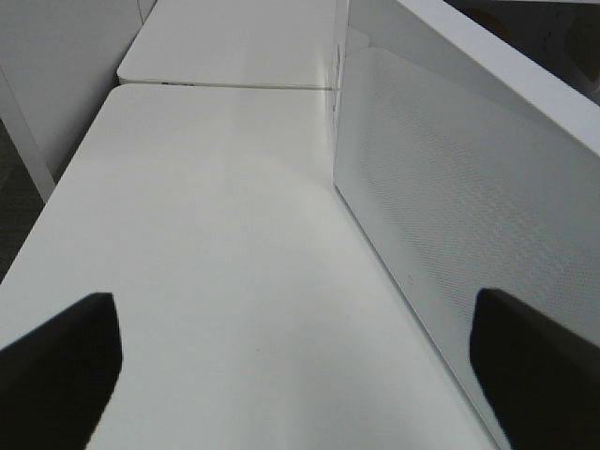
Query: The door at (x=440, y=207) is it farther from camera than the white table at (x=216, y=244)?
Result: No.
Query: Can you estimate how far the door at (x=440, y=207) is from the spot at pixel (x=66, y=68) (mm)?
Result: About 466 mm, straight-line.
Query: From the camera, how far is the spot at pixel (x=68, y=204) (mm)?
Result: Roughly 447 mm from the viewpoint.
